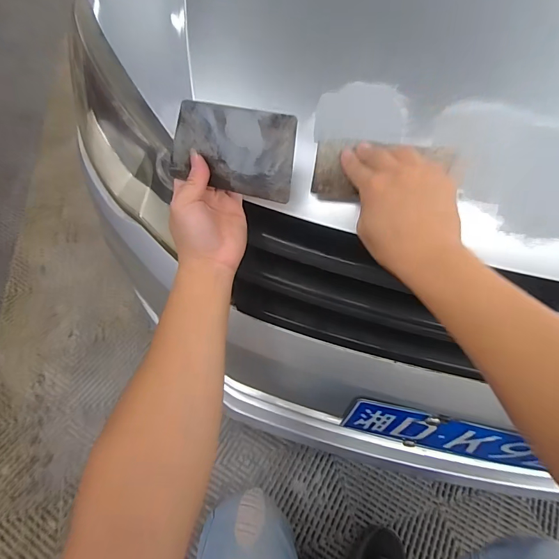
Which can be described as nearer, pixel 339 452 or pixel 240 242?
pixel 240 242

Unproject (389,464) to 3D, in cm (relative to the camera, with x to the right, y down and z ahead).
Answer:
(26.4, 44.3, 90.6)

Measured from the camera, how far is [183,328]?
0.32 meters

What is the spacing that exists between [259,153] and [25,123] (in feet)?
5.74

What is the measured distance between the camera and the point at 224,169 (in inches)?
13.84

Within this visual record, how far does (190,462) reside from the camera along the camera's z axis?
0.27m

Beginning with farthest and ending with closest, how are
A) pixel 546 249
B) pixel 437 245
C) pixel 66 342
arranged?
pixel 66 342
pixel 546 249
pixel 437 245

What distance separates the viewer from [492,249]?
364 mm

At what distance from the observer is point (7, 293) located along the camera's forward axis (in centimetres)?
113.0

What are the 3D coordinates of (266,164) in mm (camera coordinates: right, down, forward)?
(-11, -101, 330)

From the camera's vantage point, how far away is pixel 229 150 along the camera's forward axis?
33.9 cm

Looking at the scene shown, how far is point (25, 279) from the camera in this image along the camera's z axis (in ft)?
3.83

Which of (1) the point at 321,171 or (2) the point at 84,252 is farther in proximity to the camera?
(2) the point at 84,252

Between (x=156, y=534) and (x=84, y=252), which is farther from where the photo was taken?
(x=84, y=252)

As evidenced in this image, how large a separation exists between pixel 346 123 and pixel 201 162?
154 millimetres

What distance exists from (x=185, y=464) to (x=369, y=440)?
0.56m

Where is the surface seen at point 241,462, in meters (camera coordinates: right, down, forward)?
(-0.090, 0.431, 0.893)

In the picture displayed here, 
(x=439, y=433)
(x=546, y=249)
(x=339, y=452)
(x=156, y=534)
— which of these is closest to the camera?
(x=156, y=534)

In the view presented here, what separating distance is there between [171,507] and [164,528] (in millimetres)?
12

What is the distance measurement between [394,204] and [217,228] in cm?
16.3

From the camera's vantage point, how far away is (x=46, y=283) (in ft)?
3.88

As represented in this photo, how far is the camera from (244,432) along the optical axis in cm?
93.6

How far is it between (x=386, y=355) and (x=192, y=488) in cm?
27.0
